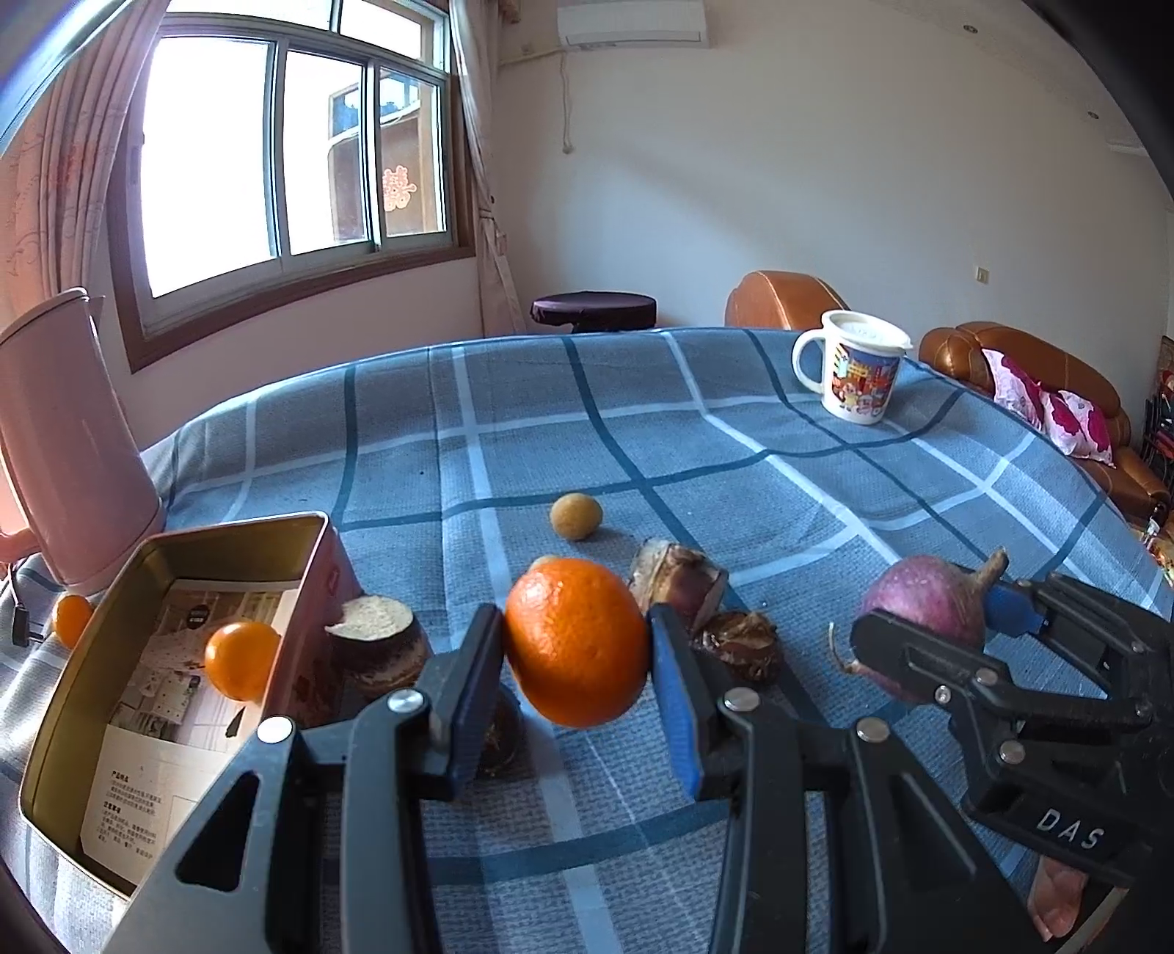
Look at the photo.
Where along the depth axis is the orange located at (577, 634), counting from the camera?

102 millimetres

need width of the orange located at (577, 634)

35 millimetres

